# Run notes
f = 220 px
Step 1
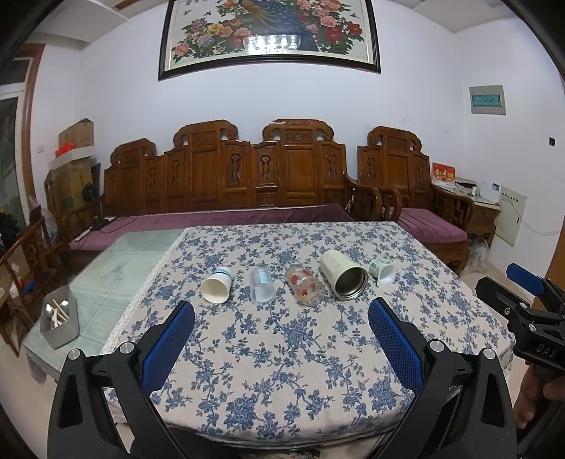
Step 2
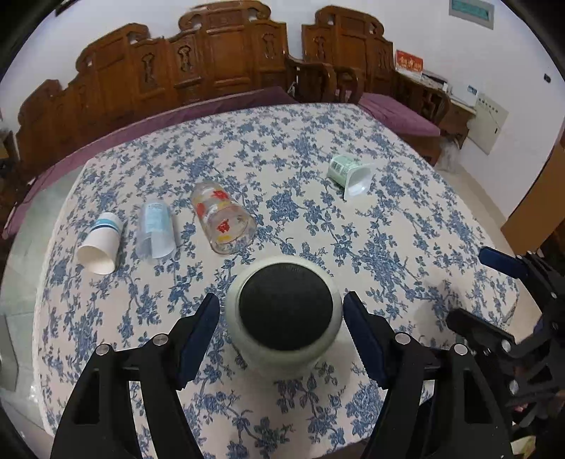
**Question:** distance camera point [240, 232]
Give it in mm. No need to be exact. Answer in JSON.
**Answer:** {"result_mm": 310}

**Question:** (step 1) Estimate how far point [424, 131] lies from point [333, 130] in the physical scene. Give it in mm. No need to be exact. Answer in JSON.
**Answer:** {"result_mm": 874}

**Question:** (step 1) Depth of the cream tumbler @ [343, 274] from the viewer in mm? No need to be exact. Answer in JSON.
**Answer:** {"result_mm": 515}

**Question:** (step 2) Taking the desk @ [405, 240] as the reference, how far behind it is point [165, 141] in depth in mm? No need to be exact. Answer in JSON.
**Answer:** {"result_mm": 180}

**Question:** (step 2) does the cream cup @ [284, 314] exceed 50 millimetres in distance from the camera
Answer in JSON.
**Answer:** {"result": true}

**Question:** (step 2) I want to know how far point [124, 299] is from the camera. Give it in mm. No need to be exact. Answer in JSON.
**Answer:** {"result_mm": 242}

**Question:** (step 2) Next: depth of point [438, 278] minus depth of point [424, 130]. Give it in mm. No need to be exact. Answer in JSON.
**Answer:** {"result_mm": -596}

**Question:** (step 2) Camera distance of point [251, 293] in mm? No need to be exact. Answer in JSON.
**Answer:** {"result_mm": 119}

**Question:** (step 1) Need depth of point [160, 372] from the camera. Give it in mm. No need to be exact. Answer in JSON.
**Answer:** {"result_mm": 68}

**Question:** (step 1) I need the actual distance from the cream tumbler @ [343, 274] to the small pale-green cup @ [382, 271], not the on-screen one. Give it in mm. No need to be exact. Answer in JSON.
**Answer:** {"result_mm": 117}

